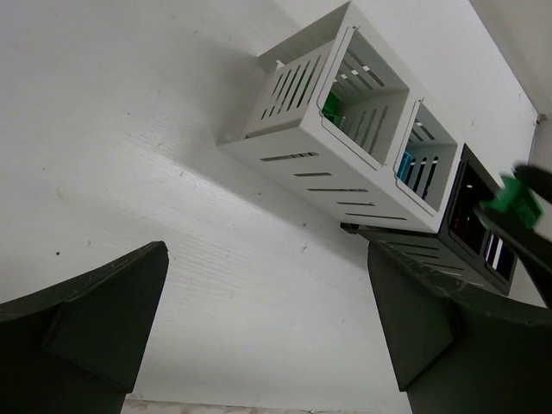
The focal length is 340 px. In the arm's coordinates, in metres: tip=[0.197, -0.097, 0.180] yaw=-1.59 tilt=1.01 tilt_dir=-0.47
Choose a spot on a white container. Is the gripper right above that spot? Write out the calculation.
White container: at (302, 129)
Where the gripper would land: (156, 228)
Gap right in the image ≈ 0.061 m
Gap up in the image ≈ 0.069 m
Image right, in the arm's axes = (cos(yaw), sin(yaw)) = (cos(-1.59), sin(-1.59)) = (-0.019, -1.000)
Image up, in the arm's axes = (-sin(yaw), cos(yaw)) = (1.000, -0.019)
Move = gap right * image right + gap up * image up = 0.061 * (-0.019, -1.000) + 0.069 * (1.000, -0.019) = (0.068, -0.062) m
New position = tip + move = (0.197, -0.097) + (0.068, -0.062) = (0.265, -0.159) m
Length of the move = sqrt(0.068^2 + (-0.062)^2) = 0.092 m
Lined up (within 0.02 m)? 0.092 >= 0.02, so no
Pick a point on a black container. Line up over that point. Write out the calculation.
Black container: at (431, 252)
Where the gripper would land: (156, 228)
Gap right in the image ≈ 0.265 m
Gap up in the image ≈ -0.033 m
Image right, in the arm's axes = (cos(yaw), sin(yaw)) = (cos(-1.59), sin(-1.59)) = (-0.019, -1.000)
Image up, in the arm's axes = (-sin(yaw), cos(yaw)) = (1.000, -0.019)
Move = gap right * image right + gap up * image up = 0.265 * (-0.019, -1.000) + (-0.033) * (1.000, -0.019) = (-0.038, -0.264) m
New position = tip + move = (0.197, -0.097) + (-0.038, -0.264) = (0.159, -0.361) m
Length of the move = sqrt((-0.038)^2 + (-0.264)^2) = 0.267 m
Lined up already (within 0.02 m)? 0.267 >= 0.02, so no
